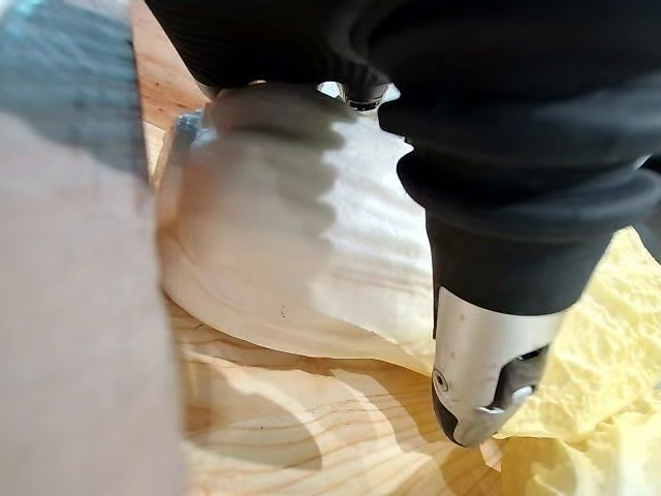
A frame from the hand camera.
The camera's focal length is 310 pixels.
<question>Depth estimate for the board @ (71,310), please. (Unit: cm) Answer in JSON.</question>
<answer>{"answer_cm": 10}</answer>
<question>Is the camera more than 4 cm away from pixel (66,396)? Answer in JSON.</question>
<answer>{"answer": true}</answer>
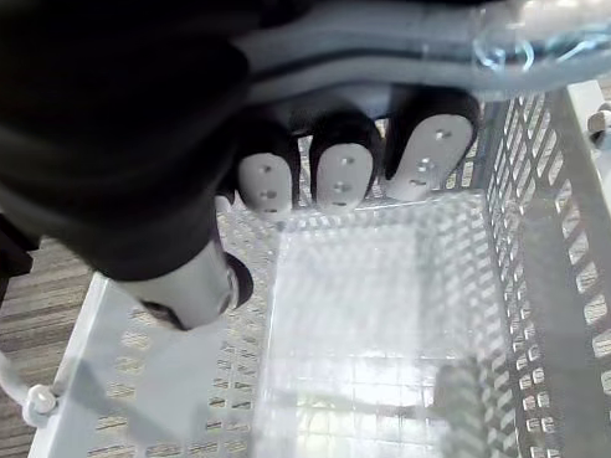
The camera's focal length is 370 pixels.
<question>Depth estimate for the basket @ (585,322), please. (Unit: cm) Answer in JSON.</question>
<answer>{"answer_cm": 17}</answer>
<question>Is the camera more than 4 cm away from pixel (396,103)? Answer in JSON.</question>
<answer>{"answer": true}</answer>
